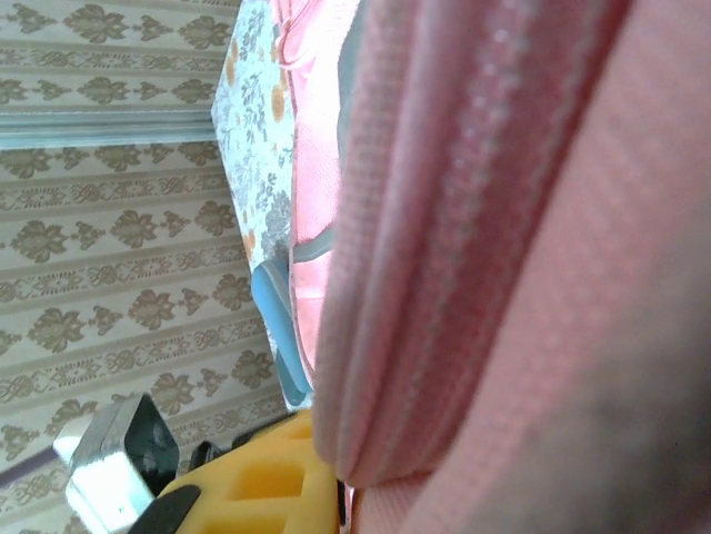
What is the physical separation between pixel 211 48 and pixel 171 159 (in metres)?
0.226

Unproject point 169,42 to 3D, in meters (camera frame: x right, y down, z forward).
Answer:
(-0.271, -0.320, 0.615)

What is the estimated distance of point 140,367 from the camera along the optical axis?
68.7 cm

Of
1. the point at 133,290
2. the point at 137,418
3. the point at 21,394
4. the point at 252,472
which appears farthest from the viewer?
the point at 133,290

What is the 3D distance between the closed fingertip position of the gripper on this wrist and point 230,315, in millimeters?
716

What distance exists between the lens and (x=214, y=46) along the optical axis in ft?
2.123

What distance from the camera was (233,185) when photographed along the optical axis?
711mm

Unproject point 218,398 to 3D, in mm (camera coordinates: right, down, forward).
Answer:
(-237, 222, 727)

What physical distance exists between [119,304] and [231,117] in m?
0.348

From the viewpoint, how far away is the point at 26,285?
0.645m

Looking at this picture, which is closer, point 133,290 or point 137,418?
point 137,418

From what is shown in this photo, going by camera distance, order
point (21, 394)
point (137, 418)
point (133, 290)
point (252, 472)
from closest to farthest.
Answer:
1. point (252, 472)
2. point (137, 418)
3. point (21, 394)
4. point (133, 290)

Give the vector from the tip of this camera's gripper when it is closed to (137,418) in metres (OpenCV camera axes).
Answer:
(-0.102, 0.034, 0.102)

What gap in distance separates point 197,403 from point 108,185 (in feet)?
1.299

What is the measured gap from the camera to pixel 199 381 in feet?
2.365

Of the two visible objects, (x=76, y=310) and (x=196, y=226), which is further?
(x=196, y=226)

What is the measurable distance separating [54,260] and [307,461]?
75.8cm

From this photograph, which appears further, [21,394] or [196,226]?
[196,226]

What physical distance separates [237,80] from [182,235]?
29.8 centimetres

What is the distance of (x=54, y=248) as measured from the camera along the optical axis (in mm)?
672

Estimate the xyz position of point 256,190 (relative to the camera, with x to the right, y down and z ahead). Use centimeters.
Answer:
(-14.7, -10.8, 62.1)

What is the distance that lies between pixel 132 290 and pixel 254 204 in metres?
0.265

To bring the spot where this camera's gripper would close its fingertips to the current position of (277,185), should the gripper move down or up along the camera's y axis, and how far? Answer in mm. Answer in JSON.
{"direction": "up", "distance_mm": 138}

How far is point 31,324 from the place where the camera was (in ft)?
2.088

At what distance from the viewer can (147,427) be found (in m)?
0.203

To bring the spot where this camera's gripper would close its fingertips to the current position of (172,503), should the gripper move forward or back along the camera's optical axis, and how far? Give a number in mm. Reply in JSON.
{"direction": "back", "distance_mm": 34}

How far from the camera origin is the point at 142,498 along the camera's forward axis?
18.4 cm
